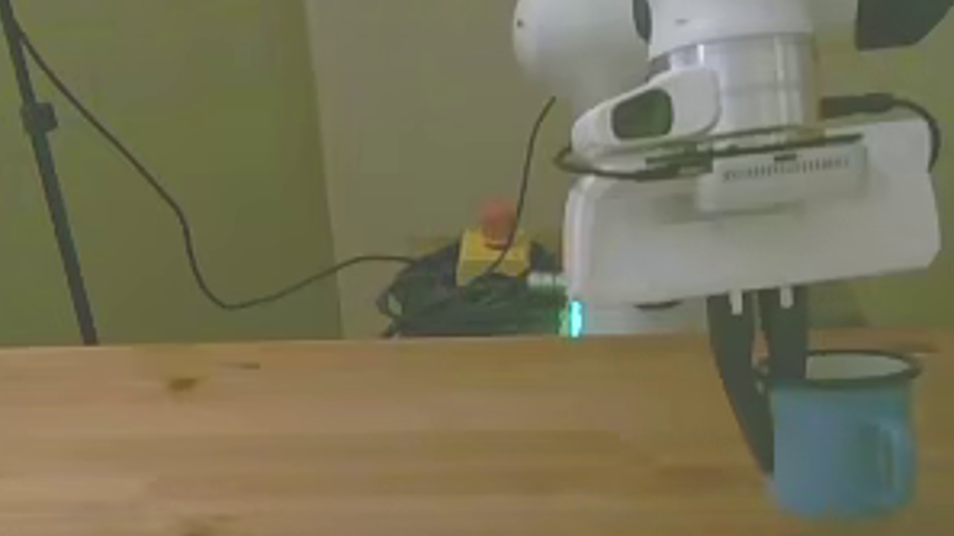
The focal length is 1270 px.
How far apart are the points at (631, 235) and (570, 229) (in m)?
0.032
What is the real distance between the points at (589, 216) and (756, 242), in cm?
9.1
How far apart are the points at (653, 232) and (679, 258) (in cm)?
1.9
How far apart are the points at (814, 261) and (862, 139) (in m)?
0.068
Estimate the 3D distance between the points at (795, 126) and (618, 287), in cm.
11.9
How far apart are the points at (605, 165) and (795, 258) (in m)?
0.112
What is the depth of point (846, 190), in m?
0.668
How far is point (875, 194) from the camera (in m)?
0.670
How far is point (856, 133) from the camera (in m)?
0.676
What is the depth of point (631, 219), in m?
0.662
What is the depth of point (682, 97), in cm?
63.5
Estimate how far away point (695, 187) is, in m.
0.659
